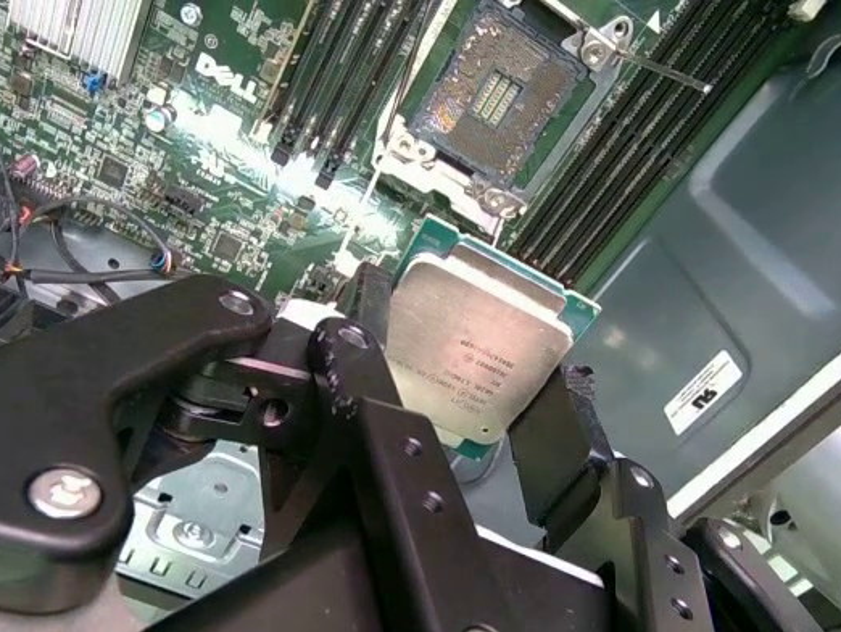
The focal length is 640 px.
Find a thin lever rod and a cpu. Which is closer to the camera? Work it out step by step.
Thin lever rod: pixel (656, 66), depth ≈ 25.0 cm
Cpu: pixel (474, 342), depth ≈ 14.5 cm
Comparison: 14.5 < 25.0
Closer: cpu
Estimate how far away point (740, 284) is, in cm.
22.4
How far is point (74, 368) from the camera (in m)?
0.076
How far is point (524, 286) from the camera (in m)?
0.141
